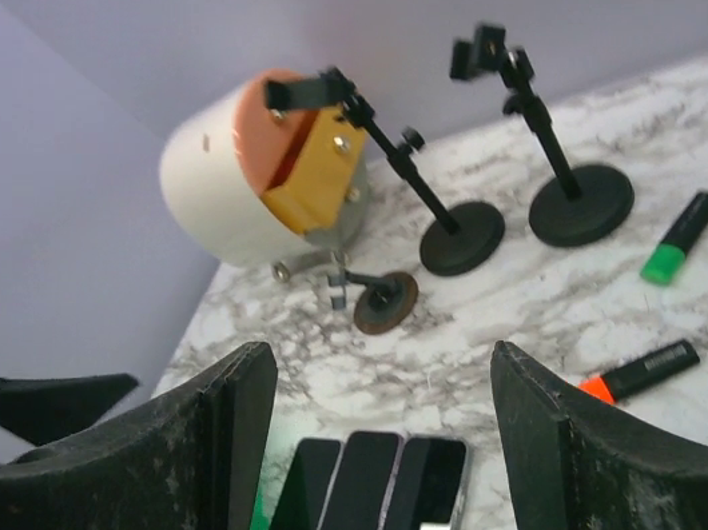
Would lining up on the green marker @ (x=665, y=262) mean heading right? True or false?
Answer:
true
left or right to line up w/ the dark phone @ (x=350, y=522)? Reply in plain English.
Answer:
I'd say left.
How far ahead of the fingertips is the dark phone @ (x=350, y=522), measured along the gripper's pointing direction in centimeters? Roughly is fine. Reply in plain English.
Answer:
7 cm.
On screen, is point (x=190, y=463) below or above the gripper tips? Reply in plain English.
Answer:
In the photo, point (x=190, y=463) is below the gripper tips.
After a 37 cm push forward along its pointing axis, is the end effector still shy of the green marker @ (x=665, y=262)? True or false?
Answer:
false
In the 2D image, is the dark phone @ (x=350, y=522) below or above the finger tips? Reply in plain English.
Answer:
The dark phone @ (x=350, y=522) appears below the finger tips in the 2D image.
